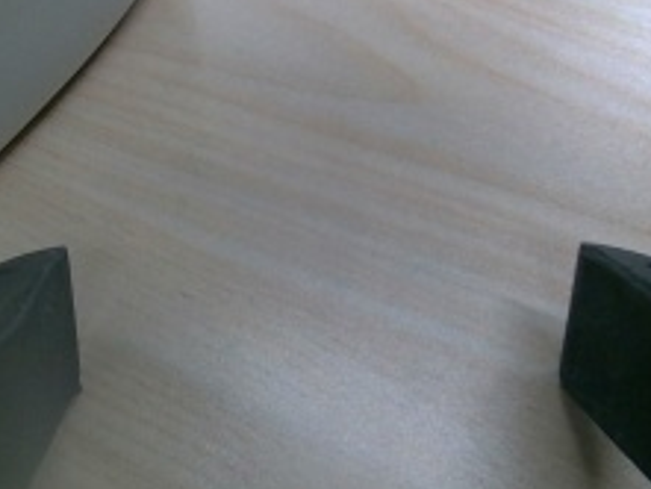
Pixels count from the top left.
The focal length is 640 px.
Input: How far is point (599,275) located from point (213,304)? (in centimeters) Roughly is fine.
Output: 6cm
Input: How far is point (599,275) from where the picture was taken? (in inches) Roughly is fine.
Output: 3in
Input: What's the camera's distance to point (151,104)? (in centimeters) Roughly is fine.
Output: 14cm
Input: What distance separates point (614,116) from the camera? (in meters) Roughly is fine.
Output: 0.14m
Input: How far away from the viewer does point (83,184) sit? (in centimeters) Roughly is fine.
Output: 13cm
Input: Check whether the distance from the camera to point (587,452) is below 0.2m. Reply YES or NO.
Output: YES
